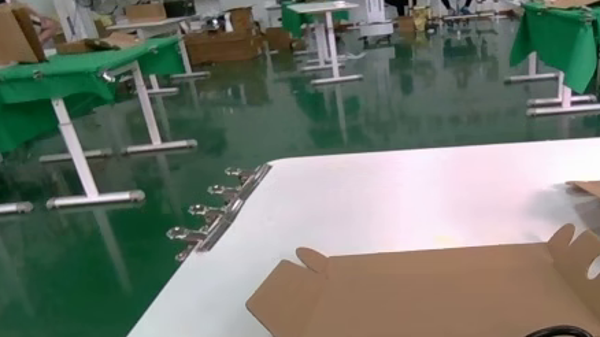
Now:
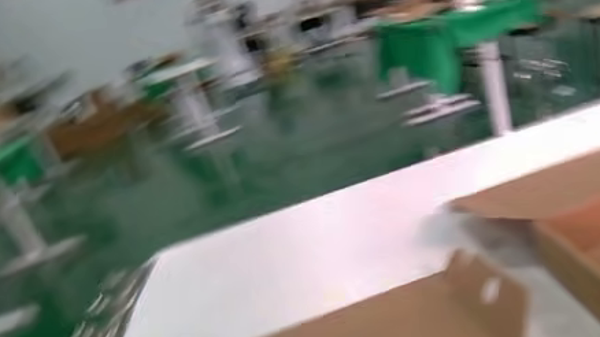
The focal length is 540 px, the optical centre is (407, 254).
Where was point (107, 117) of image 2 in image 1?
[245, 36]
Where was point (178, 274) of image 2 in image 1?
[292, 182]
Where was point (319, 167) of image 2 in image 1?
[427, 132]
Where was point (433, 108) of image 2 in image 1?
[555, 103]
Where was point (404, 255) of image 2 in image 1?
[510, 219]
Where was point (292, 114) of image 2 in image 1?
[413, 76]
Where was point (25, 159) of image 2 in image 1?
[164, 58]
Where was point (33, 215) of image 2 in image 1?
[156, 111]
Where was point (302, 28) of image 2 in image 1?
out of view
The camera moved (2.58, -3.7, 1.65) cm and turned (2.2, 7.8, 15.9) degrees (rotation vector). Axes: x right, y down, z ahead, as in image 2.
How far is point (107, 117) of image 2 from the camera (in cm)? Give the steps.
Match in image 1: (245, 36)
Lens distortion: small
Without the rotation = (245, 36) rotated by (-2.2, -7.8, -15.9) degrees = (110, 113)
Shift in y = 113 - 117 = -4 px, too small to triangulate
Depth by eye: about 579.8 cm
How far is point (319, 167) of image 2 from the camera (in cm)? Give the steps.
Match in image 1: (427, 132)
Lens distortion: small
Without the rotation = (427, 132) rotated by (-2.2, -7.8, -15.9) degrees = (323, 162)
Shift in y = 162 - 167 = -5 px, too small to triangulate
Depth by eye: about 355.7 cm
